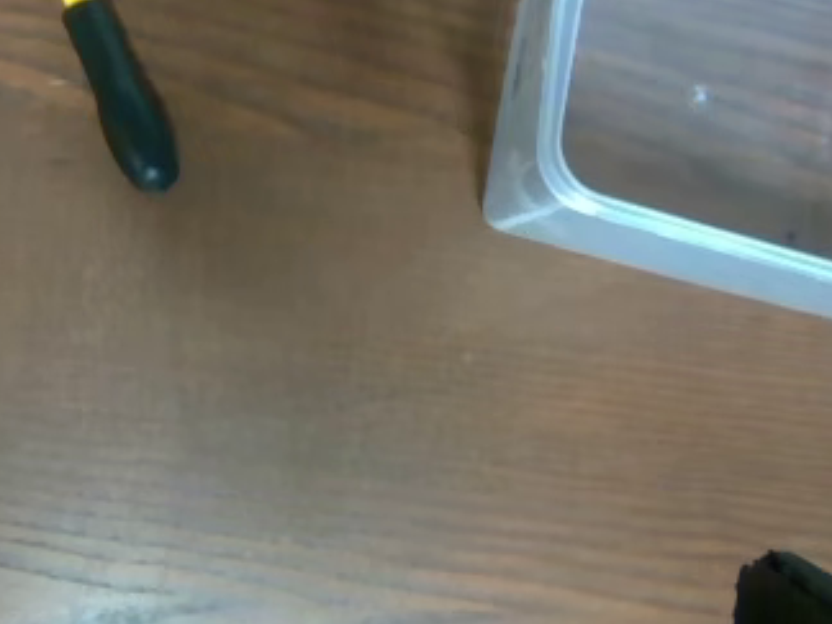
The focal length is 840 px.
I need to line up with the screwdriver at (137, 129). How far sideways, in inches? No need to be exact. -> For the screwdriver at (137, 129): 3 in left.
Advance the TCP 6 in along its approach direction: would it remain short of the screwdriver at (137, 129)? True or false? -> true
